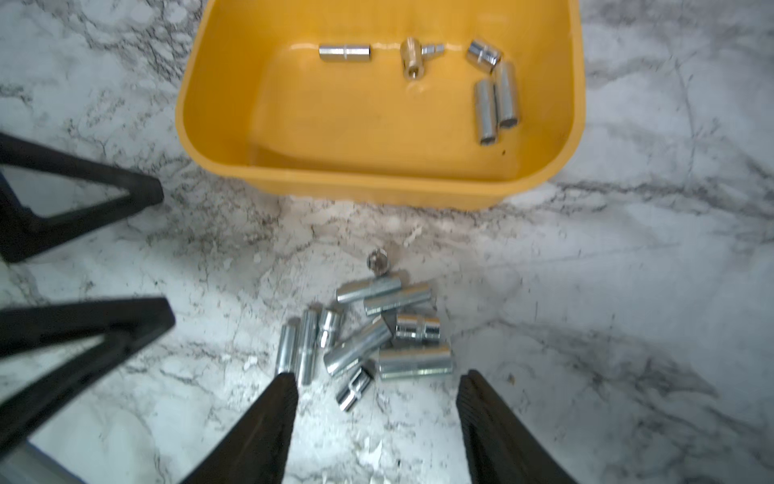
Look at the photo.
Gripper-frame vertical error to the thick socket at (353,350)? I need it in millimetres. 60 down
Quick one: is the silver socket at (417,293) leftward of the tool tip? No.
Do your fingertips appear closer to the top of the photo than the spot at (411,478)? Yes.
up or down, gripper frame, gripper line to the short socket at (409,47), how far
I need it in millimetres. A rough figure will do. 118 up
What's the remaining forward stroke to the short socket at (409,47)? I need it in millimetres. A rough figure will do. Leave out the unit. 205
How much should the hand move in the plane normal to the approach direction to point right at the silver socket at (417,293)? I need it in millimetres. 27 right / 33 down
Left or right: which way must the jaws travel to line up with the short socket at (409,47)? right
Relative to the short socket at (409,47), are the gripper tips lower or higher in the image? Lower.
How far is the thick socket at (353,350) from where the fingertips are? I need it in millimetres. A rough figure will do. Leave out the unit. 95
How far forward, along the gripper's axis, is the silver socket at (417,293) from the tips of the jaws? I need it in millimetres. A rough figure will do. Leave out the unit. 94
